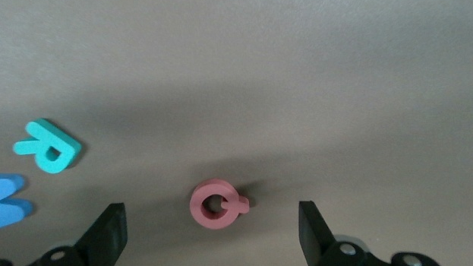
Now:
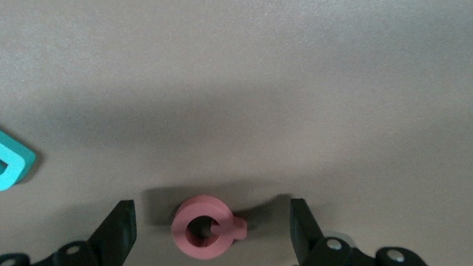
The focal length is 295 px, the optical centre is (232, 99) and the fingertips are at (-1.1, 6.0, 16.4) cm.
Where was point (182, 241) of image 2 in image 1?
[198, 214]
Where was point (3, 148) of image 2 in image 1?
[57, 139]
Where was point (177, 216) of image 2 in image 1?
[194, 195]
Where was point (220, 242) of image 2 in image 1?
[228, 215]
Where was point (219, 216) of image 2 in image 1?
[227, 195]
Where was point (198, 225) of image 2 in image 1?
[211, 201]
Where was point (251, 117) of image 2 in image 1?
[254, 109]
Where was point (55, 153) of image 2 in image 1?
[96, 144]
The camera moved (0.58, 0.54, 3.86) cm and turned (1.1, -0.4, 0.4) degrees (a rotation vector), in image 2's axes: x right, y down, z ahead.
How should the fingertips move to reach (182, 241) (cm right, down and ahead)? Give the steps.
In image 1: (198, 214)
Lens distortion: small
Corrected for the turn = (198, 214) rotated by (-1.1, 0.4, -0.4) degrees = (201, 221)
Parallax in y = 221 − 241 = -20 px
Pixels from centre = 221 − 99 = 122 px
Depth = (focal length × move down − pixels from centre × move ahead) / parallax = (295 × 0.54 − 122 × 3.86) / (-20) = (159.3 − 470.92) / (-20) = -311.62 / (-20) = 15.6 cm
Right of the camera = (x − centre x) × depth / focal length = (182 − 232) × 15.6 / 295 = -2.6 cm
Down from the camera = (y − centre y) × depth / focal length = (241 − 99) × 15.6 / 295 = 7.5 cm
Offset = (right, down, depth) − fingertips = (-2.6, 7.5, 15.6) − (-1.1, 6.0, 16.4) = (-1.5, 1.5, -0.8) cm
Between the fingers? maybe
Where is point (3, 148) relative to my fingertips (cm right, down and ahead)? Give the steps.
In image 1: (57, 139)
Lens distortion: small
Corrected for the turn = (57, 139) rotated by (-1.1, 0.4, -0.4) degrees = (60, 146)
Parallax in x = 60 − 3 = 57 px
Pixels from centre = 60 − 232 = -172 px
Depth = (focal length × move right − pixels from centre × move ahead) / parallax = (295 × 0.58 − (-172) × 3.86) / 57 = (171.1 − (-663.92)) / 57 = 835.02 / 57 = 14.6 cm
Right of the camera ≈ -11.5 cm
Down from the camera ≈ 2.5 cm
Offset = (right, down, depth) − fingertips = (-11.5, 2.5, 14.6) − (-1.1, 6.0, 16.4) = (-10.4, -3.5, -1.8) cm
Between the fingers? no
